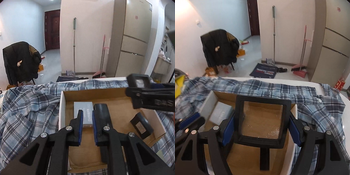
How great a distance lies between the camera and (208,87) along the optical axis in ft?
0.87

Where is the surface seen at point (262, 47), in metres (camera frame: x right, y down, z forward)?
(-0.001, -0.769, 1.453)

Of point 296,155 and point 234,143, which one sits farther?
point 234,143

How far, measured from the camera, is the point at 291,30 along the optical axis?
1060 millimetres

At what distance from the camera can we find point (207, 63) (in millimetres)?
1239

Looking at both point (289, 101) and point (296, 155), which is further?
point (296, 155)

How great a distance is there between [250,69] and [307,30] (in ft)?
4.29

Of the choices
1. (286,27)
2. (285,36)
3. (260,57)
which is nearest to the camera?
(286,27)

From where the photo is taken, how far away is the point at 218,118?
180 mm

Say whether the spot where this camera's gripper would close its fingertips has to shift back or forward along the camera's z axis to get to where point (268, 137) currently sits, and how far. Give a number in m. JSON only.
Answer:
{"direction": "back", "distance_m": 0.025}

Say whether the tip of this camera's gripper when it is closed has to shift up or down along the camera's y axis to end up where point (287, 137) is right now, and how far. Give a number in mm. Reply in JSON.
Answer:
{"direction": "down", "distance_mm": 76}

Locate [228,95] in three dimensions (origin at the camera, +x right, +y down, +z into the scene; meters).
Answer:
(-0.095, 0.021, 0.216)

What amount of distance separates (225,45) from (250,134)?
1.32 m

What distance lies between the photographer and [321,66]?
91.8 cm

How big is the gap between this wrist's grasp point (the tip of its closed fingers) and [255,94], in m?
0.12

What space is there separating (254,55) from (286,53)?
3.093ft

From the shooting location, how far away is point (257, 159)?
13.1cm

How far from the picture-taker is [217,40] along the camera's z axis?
988 mm

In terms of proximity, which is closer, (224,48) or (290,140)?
(290,140)

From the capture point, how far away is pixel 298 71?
1.35 meters

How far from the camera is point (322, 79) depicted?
106.9 centimetres

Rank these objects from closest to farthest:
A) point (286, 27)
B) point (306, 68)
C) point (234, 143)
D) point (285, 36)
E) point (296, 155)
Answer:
point (296, 155) < point (234, 143) < point (286, 27) < point (285, 36) < point (306, 68)

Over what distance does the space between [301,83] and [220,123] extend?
0.29 meters

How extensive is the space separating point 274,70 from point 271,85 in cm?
124.8

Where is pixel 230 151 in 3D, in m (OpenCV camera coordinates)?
(-0.075, 0.152, 0.141)

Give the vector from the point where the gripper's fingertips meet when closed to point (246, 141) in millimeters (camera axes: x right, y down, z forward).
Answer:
(-20, 32, -35)

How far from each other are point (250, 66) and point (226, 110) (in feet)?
5.19
